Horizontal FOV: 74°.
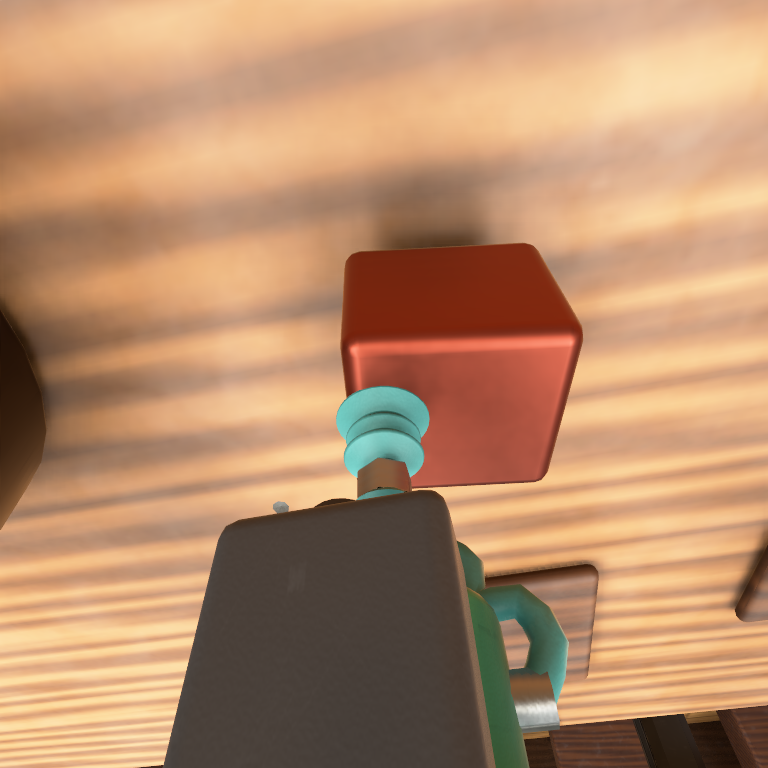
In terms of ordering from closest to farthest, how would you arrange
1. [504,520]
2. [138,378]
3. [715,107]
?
1. [715,107]
2. [138,378]
3. [504,520]

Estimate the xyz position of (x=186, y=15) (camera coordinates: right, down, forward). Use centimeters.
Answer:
(-5.1, -9.6, 13.1)

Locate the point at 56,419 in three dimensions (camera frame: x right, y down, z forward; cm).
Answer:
(-14.6, 1.6, 22.4)

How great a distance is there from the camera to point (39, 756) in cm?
56.1

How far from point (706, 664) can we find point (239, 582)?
526 mm

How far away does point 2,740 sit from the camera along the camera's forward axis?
520 millimetres

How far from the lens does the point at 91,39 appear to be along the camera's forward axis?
0.438 ft

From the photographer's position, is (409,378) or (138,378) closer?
(409,378)

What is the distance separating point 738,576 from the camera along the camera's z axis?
336mm

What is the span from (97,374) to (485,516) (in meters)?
0.205

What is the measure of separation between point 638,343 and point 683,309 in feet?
0.066

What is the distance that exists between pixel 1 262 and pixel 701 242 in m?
0.244

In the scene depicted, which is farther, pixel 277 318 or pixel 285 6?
pixel 277 318

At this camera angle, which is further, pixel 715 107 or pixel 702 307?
pixel 702 307

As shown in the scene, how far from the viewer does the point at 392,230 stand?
171mm

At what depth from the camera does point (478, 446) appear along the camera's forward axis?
0.469 feet

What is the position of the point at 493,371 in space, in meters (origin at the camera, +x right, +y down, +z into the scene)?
(0.027, -0.003, 0.125)

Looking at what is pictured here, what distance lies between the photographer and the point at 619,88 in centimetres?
14.5

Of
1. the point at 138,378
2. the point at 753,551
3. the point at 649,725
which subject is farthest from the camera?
the point at 649,725

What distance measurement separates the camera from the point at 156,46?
0.135 metres

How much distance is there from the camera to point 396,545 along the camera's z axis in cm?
6.0

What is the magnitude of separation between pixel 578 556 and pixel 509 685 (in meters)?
0.262

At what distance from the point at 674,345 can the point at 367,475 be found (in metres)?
0.157
